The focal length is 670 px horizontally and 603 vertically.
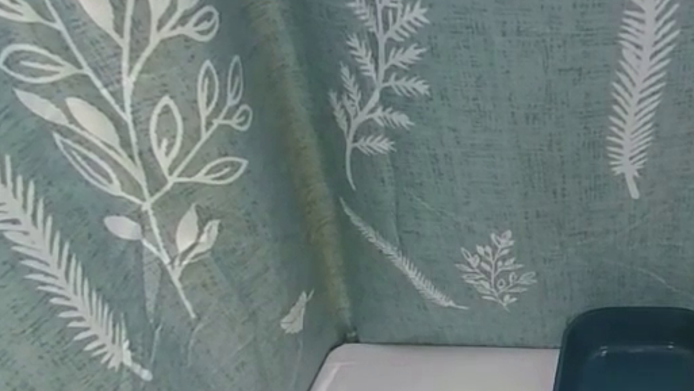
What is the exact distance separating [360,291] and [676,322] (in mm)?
355

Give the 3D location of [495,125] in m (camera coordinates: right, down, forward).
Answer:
(0.109, -0.061, 0.514)

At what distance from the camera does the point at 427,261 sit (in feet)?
2.133

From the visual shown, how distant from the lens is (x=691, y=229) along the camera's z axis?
0.550m

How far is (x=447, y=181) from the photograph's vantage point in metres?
0.572

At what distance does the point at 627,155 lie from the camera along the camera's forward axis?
1.641 feet

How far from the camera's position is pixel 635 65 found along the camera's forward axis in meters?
0.445

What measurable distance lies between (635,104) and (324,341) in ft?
1.608

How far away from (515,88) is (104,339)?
0.326m

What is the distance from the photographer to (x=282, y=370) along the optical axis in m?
0.684

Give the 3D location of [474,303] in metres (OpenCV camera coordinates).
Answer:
(0.125, 0.122, 0.691)

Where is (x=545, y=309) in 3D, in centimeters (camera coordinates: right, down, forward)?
(20.1, 13.1, 68.5)

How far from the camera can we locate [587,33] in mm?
439

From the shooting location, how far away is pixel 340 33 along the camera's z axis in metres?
0.550

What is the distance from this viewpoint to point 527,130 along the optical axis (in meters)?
0.507
